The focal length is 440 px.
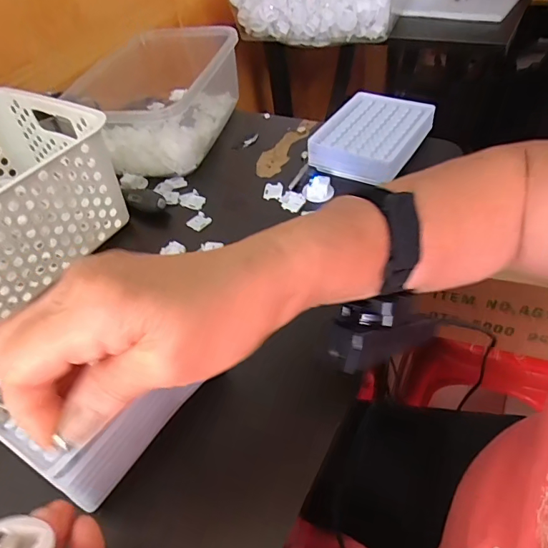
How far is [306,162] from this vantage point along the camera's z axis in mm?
517

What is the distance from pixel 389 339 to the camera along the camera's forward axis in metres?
0.271

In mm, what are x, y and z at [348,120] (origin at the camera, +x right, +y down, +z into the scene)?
(87, -176, 514)

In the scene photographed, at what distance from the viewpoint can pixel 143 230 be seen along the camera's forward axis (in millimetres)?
500

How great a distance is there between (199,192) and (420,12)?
611mm

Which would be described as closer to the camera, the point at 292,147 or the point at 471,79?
the point at 292,147

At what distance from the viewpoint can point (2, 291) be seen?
38.8 centimetres

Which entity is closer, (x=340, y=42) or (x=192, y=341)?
(x=192, y=341)

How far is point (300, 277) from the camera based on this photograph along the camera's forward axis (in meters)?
0.210

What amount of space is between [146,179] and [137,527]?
1.228 feet

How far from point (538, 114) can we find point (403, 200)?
2.657ft

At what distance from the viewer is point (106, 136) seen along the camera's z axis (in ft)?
1.861

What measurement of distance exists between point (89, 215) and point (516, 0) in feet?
2.868

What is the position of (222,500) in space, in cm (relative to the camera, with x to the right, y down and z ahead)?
(-4.0, 17.7, 34.4)

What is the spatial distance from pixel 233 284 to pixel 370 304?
0.353 feet

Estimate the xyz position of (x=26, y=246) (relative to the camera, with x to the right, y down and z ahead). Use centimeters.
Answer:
(-21.3, -2.3, 38.9)

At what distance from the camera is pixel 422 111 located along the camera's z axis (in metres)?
0.513

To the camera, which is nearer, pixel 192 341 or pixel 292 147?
pixel 192 341

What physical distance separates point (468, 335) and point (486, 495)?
0.433 metres

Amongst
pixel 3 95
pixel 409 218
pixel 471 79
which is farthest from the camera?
pixel 471 79

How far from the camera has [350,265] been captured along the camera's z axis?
23.0 centimetres

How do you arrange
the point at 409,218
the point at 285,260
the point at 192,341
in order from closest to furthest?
the point at 192,341
the point at 285,260
the point at 409,218

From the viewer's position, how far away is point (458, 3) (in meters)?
0.795
